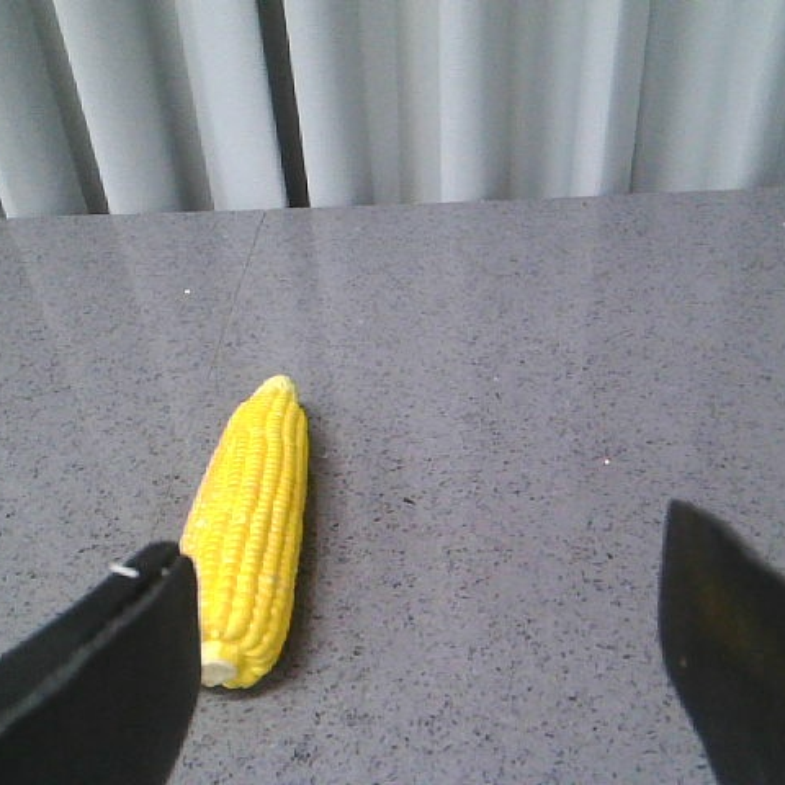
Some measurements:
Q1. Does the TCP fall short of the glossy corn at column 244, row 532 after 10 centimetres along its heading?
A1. yes

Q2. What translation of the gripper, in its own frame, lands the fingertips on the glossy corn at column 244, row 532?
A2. left by 7.5 centimetres; down by 10.5 centimetres; forward by 18.6 centimetres

